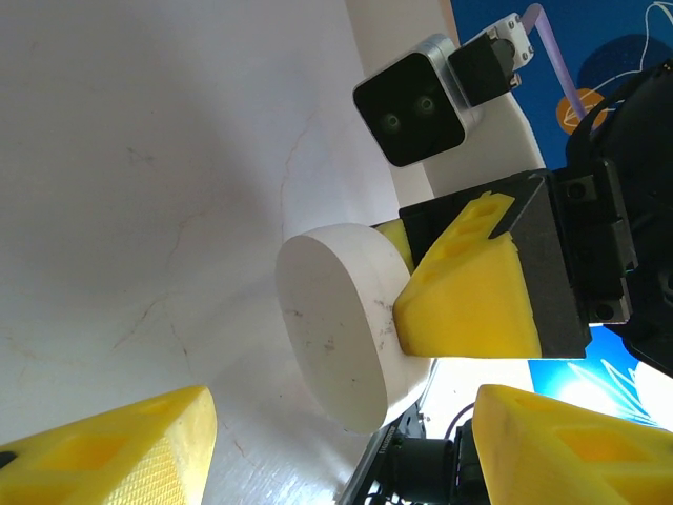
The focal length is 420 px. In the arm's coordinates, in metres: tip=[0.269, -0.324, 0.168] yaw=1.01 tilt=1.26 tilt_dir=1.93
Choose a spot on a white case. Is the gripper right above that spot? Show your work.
White case: at (337, 326)
Spot straight below the gripper: (6, 419)
Error right in the picture ≈ 0.006 m
Error up in the picture ≈ 0.020 m
Picture right, in the arm's axes = (cos(yaw), sin(yaw)) = (cos(1.01), sin(1.01)) = (0.532, 0.847)
Picture up, in the arm's axes = (-sin(yaw), cos(yaw)) = (-0.847, 0.532)
Move = error right * picture right + error up * picture up = 0.006 * (0.532, 0.847) + 0.020 * (-0.847, 0.532) = (-0.014, 0.016) m
Target = tip + move = (0.269, -0.324) + (-0.014, 0.016) = (0.255, -0.308) m
Length of the move = sqrt((-0.014)^2 + 0.016^2) = 0.021 m
Lined up (within 0.02 m)? 0.021 >= 0.02, so no
